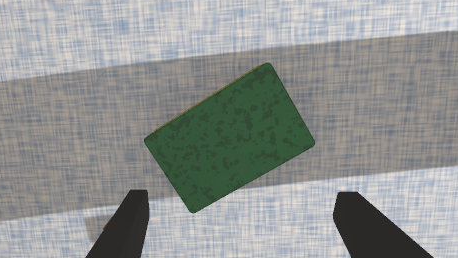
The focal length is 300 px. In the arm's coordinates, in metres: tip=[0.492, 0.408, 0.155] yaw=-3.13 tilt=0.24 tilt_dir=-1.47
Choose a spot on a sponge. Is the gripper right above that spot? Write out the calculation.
Sponge: pixel (230, 138)
Spot straight below the gripper: (228, 149)
Error right in the image ≈ 0.001 m
Error up in the image ≈ 0.007 m
Image right, in the arm's axes = (cos(yaw), sin(yaw)) = (cos(-3.13), sin(-3.13)) = (-1.000, -0.012)
Image up, in the arm's axes = (-sin(yaw), cos(yaw)) = (0.012, -1.000)
Move = error right × image right + error up × image up = 0.001 × (-1.000, -0.012) + 0.007 × (0.012, -1.000) = (-0.001, -0.007) m
New position = tip + move = (0.492, 0.408) + (-0.001, -0.007) = (0.491, 0.401) m
Length of the move = √((-0.001)² + (-0.007)²) = 0.007 m
Lined up (within 0.02 m)? 0.007 < 0.02, so yes
